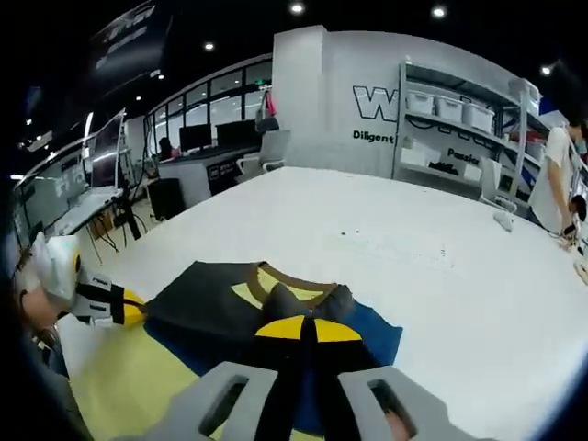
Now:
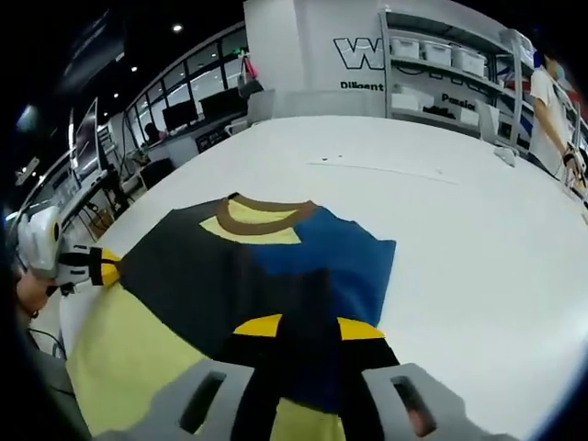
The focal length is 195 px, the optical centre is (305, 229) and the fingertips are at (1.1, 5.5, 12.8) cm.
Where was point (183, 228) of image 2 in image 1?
[211, 287]
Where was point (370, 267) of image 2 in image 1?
[381, 350]
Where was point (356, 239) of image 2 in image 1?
[372, 324]
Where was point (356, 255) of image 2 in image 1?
[372, 339]
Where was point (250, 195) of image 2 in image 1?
[277, 266]
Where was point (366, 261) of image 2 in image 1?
[379, 344]
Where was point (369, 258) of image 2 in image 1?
[381, 342]
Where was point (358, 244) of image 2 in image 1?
[373, 329]
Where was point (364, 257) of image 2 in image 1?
[377, 341]
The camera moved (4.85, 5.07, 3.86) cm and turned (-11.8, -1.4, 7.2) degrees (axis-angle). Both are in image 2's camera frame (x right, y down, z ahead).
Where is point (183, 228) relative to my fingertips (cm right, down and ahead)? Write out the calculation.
Match in image 1: (211, 287)
Lens distortion: too large to triangulate
Estimated depth ≈ 23.7 cm
Right of the camera ≈ -17.4 cm
Down from the camera ≈ -0.2 cm
Offset = (right, down, depth) − fingertips = (-17.4, -0.2, 23.7) − (1.1, 5.5, 12.8) = (-18.5, -5.7, 10.9) cm
Between the fingers? no
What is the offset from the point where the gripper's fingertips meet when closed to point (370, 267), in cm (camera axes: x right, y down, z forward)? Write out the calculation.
Match in image 1: (381, 350)
Lens distortion: too large to triangulate
Estimated depth ≈ 15.3 cm
Right of the camera ≈ 5.4 cm
Down from the camera ≈ 3.2 cm
Offset = (right, down, depth) − fingertips = (5.4, 3.2, 15.3) − (1.1, 5.5, 12.8) = (4.3, -2.3, 2.5) cm
Between the fingers? no
